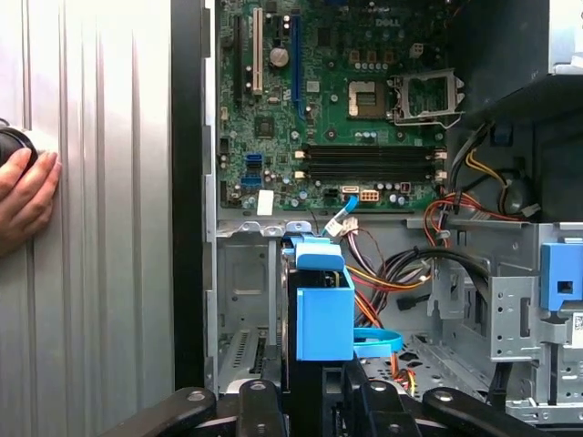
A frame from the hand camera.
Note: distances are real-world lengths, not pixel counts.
Q: What is the direct line distance between the spot at (381, 352) and the spot at (43, 126)?
A: 41.7cm.
Q: The spot at (365, 124) — depth?
A: 38.8cm.
Q: What's the camera's distance to the spot at (501, 27)?
A: 30.2cm.
Q: Of the two, the spot at (534, 208) and the spot at (202, 193), which one is farther back?
A: The spot at (534, 208).
Q: Estimate how far from the lens the spot at (43, 126) is.
A: 39.4cm.
Q: Give an estimate of the distance between the spot at (501, 27) and the spot at (124, 119).
A: 38.0cm.
Q: How much farther than the spot at (381, 352) is the spot at (124, 119) from the camera?
A: 17.1cm.
